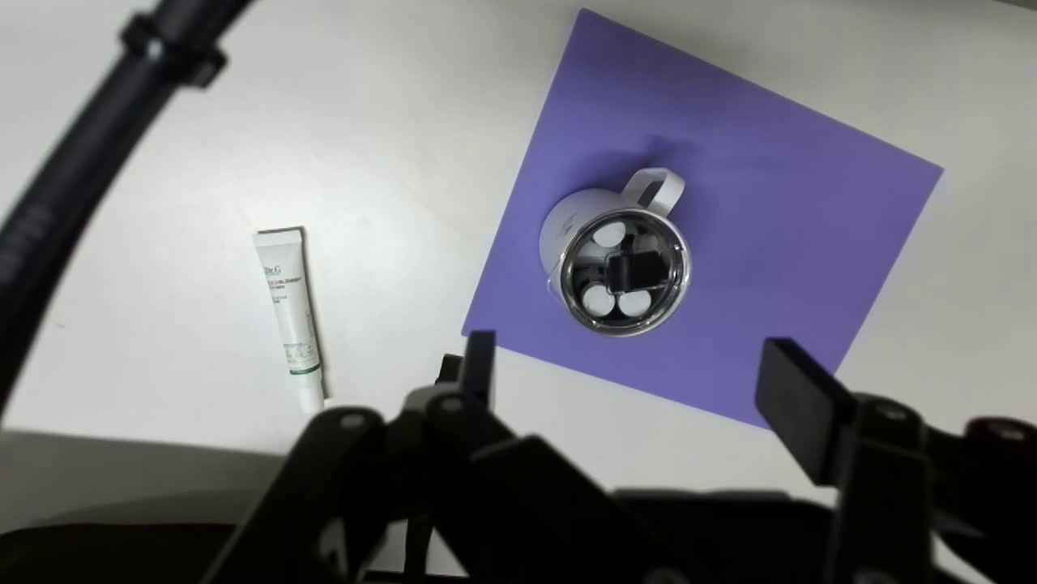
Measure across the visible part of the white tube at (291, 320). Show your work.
Physical size ~ 14.4 cm
Edges: (278, 230), (306, 412)
Size in the image = sqrt((306 - 278)**2 + (412 - 230)**2) = 184 px
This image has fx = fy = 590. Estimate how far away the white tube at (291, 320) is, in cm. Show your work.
Depth = focal length * physical size / size in the image = 590 * 14.4 / 184 = 46.2 cm
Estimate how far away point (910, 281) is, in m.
0.514
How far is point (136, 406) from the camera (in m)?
0.473
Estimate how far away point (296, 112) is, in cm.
42.2
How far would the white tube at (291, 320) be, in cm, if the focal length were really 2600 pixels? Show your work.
Depth = focal length * physical size / size in the image = 2600 * 14.4 / 184 = 203.5 cm
